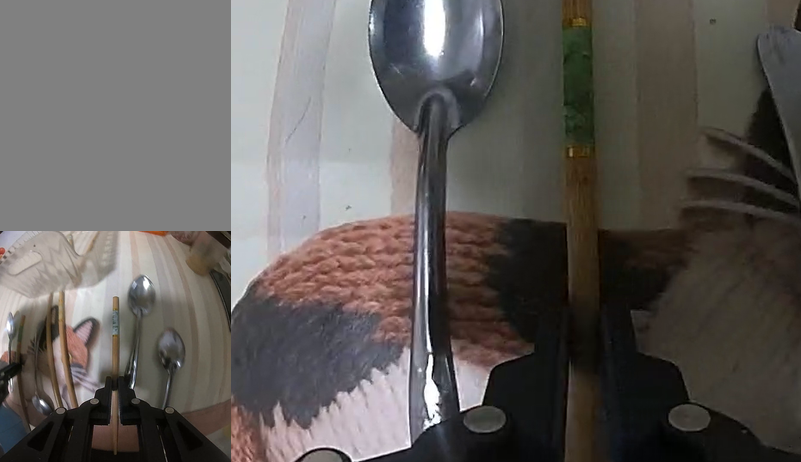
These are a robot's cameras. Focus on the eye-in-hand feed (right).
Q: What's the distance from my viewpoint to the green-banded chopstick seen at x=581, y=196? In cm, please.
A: 13
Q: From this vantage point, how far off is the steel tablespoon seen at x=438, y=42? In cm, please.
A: 12
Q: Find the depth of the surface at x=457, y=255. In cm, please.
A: 13
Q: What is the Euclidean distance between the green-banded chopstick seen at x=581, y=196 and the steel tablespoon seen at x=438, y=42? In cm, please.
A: 5
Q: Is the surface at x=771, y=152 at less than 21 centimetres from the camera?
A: yes
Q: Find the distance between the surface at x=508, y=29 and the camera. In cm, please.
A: 13
